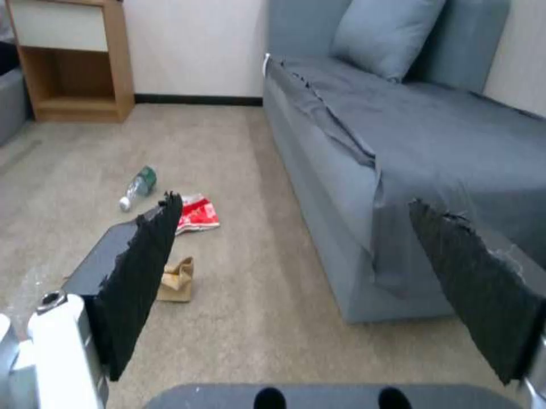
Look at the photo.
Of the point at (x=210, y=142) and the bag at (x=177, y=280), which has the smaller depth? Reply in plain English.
The bag at (x=177, y=280) is closest.
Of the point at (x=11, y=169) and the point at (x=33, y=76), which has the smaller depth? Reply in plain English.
The point at (x=11, y=169) is closest.
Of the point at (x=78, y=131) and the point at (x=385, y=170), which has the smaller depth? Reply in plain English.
The point at (x=385, y=170) is closest.
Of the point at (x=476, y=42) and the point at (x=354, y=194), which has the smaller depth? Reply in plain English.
The point at (x=354, y=194) is closest.
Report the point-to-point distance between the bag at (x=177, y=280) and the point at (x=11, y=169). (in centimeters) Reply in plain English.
88.3 centimeters or so.
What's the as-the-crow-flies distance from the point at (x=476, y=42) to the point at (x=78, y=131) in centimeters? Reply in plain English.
My estimate is 177.2 centimeters.
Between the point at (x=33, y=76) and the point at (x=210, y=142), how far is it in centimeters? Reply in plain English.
Around 88.6 centimeters, point to point.
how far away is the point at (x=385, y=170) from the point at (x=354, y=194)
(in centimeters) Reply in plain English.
I get 6.8 centimeters.
